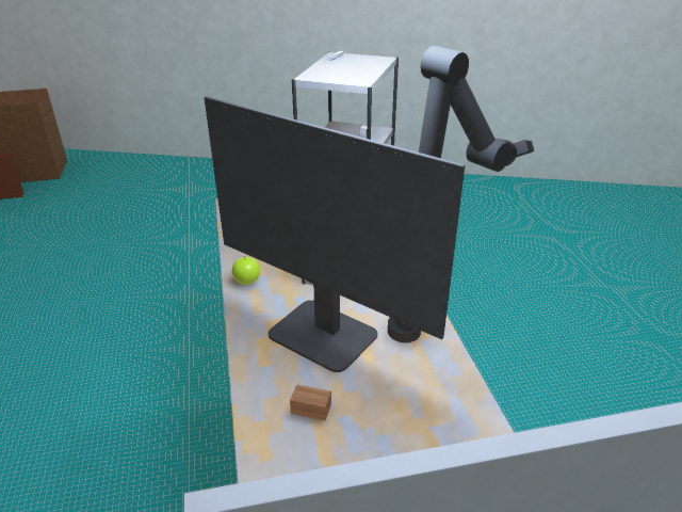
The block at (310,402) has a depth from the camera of 115.0 cm.
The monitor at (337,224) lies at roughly 117.2 cm from the camera.
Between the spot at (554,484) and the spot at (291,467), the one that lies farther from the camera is the spot at (291,467).
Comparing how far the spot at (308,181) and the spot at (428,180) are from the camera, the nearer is the spot at (428,180).
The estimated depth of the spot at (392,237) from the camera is 110.0 cm.
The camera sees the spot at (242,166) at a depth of 126.3 cm.
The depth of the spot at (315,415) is 116.1 cm.
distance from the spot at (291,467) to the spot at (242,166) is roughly 62.3 cm
